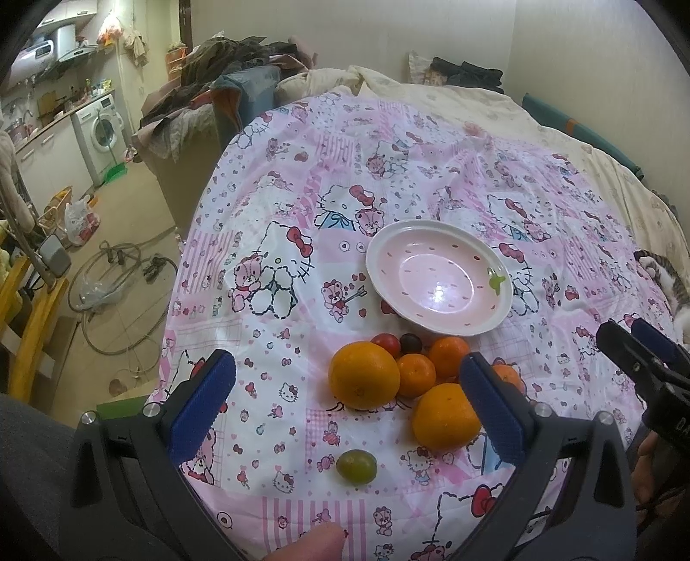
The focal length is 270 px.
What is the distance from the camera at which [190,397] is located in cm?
6.9

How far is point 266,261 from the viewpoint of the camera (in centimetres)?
29.9

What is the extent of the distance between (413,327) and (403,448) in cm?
13.0

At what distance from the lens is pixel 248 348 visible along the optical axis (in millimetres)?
233

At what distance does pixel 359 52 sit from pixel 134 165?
80.97 inches

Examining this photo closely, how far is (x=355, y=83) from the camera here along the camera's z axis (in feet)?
2.748

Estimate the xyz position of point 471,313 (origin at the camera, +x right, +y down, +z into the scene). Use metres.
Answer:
(0.152, 0.044, 0.298)

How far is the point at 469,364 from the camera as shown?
96mm

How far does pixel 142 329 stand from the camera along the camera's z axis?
2.483ft

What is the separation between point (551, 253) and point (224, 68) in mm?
999

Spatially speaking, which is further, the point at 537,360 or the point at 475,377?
the point at 537,360

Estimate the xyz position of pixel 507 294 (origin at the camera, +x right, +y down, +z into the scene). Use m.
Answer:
(0.206, 0.022, 0.295)

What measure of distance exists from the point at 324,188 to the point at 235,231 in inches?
6.75

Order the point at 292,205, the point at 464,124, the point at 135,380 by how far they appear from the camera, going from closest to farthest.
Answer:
the point at 292,205
the point at 135,380
the point at 464,124

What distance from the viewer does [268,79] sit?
1.763ft

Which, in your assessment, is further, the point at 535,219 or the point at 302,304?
the point at 535,219

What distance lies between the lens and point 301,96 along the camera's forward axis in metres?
0.723
